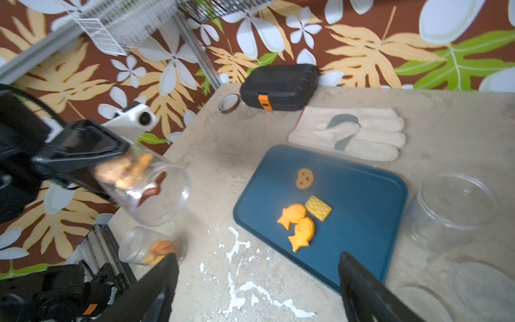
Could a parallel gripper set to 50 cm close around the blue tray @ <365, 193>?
yep
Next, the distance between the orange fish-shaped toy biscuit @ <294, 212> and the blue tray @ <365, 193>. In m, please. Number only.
0.140
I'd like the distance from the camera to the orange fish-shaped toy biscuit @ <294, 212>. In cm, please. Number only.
36.8
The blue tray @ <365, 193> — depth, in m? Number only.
0.347
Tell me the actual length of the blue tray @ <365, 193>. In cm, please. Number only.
31.3
